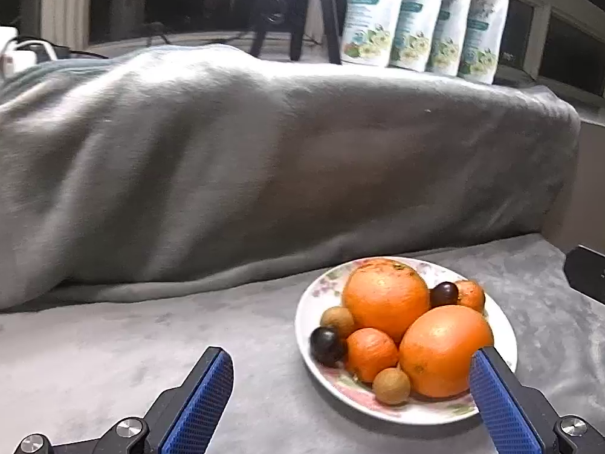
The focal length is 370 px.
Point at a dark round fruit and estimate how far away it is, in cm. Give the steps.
Position in the image: (326, 346)
Edges: (315, 328), (337, 363)
Size in pixels = √((337 - 315)² + (363 - 328)²) = 41 px
True size ≈ 2.9 cm
Depth = focal length × true size / size in pixels = 370 × 2.9 / 41 = 26.2 cm
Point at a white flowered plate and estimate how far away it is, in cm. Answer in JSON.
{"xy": [323, 294], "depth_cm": 31.5}
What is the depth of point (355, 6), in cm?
44.4
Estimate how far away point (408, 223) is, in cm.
41.1
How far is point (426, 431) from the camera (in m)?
0.24
